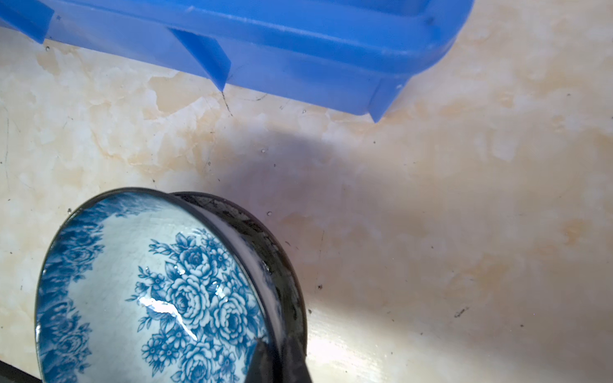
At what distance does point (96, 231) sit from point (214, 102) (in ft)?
0.367

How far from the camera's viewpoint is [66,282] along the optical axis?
0.374ft

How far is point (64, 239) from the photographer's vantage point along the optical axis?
0.107 meters

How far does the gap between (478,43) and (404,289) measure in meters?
0.146

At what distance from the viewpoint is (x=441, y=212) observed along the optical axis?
176 mm

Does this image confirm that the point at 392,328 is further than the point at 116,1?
Yes

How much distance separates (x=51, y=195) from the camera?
0.194m

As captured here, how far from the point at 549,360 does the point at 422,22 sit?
0.186 m

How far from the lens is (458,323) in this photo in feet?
0.563

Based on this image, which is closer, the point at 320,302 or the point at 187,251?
the point at 187,251

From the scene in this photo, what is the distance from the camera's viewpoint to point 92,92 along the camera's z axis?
0.647 feet

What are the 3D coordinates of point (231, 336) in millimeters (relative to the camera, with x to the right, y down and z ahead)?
(-38, 67, 134)

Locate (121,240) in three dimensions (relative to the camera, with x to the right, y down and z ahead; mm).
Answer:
(-85, 21, 119)

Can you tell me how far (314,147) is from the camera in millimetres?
184

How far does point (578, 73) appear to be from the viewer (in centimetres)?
17.7

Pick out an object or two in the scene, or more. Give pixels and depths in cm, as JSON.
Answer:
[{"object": "flowered bowl", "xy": [157, 324], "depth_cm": 13.6}, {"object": "bin", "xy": [278, 24], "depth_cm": 8.8}]

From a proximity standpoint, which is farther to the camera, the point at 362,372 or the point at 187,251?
the point at 362,372

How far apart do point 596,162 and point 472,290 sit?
9.4cm
